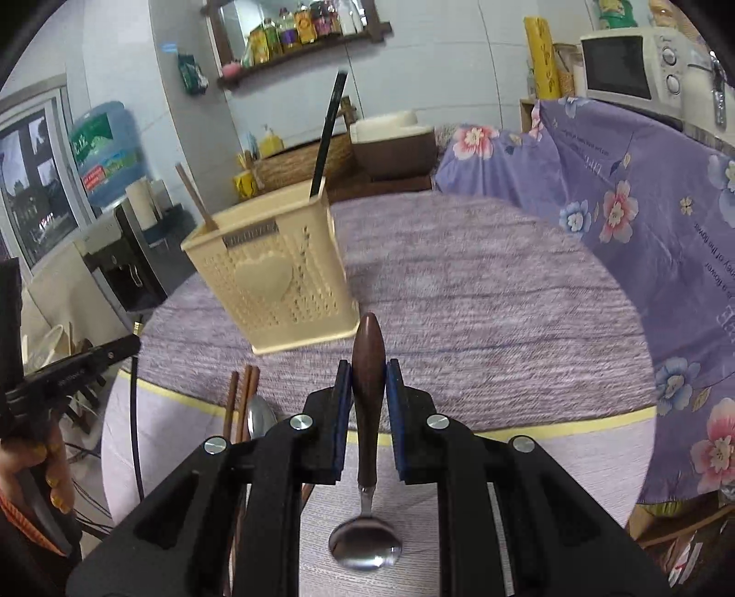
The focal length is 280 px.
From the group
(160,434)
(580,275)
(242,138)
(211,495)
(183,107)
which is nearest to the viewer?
(211,495)

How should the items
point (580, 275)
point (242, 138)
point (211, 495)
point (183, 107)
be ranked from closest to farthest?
1. point (211, 495)
2. point (580, 275)
3. point (183, 107)
4. point (242, 138)

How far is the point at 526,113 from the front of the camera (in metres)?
0.88

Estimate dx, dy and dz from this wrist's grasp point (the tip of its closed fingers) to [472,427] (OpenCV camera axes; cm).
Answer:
(8.0, 6.5, 6.3)

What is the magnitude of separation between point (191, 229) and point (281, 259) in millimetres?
996

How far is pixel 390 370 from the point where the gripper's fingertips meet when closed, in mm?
20

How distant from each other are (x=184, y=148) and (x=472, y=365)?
1.11 m

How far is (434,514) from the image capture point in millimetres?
147

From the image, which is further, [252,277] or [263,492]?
[252,277]

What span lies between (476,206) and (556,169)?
19.16 inches

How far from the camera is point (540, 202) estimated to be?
0.67 metres

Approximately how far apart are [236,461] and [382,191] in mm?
786

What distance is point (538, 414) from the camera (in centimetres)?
18.0

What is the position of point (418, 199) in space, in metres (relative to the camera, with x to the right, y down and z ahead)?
(0.106, -0.207, 0.570)

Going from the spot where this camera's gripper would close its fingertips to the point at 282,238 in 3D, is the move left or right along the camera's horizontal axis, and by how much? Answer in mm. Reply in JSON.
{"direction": "left", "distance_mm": 73}

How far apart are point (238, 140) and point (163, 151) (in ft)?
1.38

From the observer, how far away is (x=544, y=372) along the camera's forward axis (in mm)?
205

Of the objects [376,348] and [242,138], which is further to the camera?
[242,138]

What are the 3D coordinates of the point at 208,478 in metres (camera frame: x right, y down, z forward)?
(-0.039, 0.044, 0.050)

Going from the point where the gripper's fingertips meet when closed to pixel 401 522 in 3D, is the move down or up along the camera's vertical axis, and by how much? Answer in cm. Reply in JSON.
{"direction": "down", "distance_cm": 11.9}

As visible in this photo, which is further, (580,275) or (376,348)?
(580,275)

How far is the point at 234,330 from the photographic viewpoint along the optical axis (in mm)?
360

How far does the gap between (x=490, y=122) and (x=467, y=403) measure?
1.22 m

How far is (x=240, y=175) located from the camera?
1050mm

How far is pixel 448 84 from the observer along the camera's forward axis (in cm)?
89.4

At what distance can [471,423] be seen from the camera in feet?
0.64

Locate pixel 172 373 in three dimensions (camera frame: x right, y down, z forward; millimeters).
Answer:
(-277, 108, 317)
